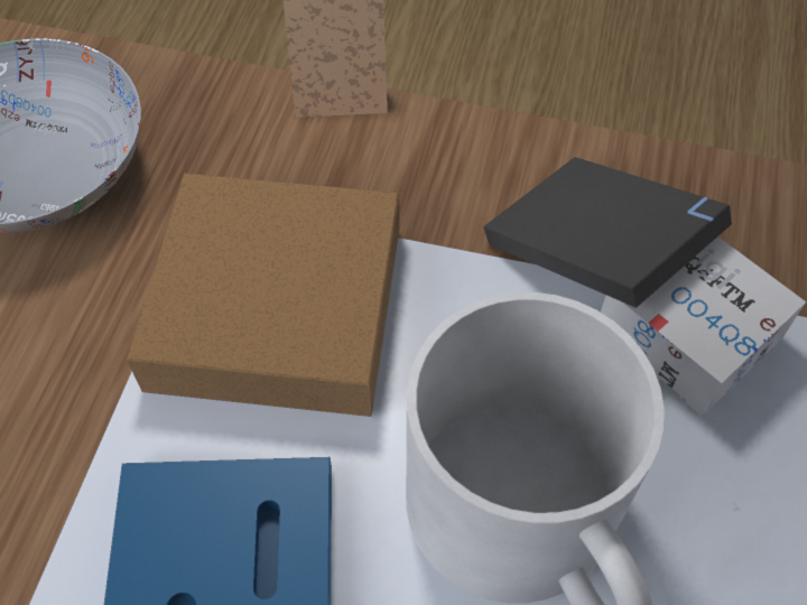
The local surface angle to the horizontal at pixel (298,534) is 0 deg.
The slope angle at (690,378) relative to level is 90 deg.
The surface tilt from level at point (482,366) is 90 deg.
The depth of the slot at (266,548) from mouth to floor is 0.8cm.
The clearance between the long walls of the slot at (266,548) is 0.9cm.
